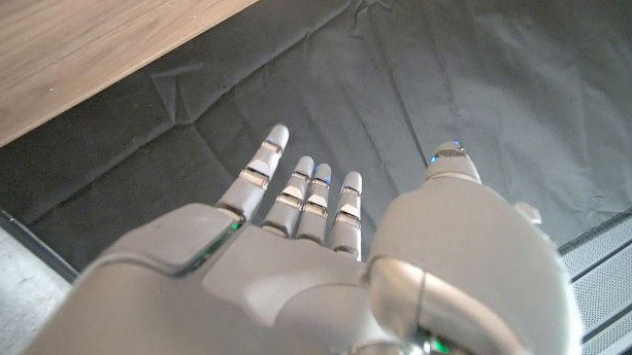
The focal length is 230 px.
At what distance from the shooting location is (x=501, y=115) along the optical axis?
1.697ft

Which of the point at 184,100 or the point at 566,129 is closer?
the point at 184,100

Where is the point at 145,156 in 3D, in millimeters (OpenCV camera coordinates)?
(-329, -36, 456)

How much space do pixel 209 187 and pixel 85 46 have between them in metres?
0.259

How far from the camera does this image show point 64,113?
16.93 inches

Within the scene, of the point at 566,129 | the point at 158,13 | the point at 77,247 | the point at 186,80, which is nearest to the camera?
the point at 158,13

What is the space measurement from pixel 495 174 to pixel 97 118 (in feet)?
2.783

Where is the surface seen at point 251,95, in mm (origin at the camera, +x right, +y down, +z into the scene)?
(-124, -145, 450)

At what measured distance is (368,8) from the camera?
0.439 m

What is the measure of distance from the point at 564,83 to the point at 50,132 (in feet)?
3.479

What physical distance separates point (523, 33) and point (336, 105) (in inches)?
16.67

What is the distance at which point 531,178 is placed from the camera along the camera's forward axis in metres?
0.561

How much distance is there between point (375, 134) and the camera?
19.40 inches

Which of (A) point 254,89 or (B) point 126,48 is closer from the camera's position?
(B) point 126,48

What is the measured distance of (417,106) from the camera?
49.0 centimetres

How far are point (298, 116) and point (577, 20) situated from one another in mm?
637

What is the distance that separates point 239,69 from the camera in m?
0.438

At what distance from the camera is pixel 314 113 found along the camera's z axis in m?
0.470

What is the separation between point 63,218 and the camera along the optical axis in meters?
0.464

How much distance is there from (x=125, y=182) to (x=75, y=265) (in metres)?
0.206

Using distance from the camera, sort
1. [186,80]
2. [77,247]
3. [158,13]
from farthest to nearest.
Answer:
[77,247] > [186,80] > [158,13]

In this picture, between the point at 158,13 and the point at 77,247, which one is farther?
the point at 77,247

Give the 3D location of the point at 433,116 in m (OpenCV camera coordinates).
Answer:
(0.258, -0.122, 0.500)
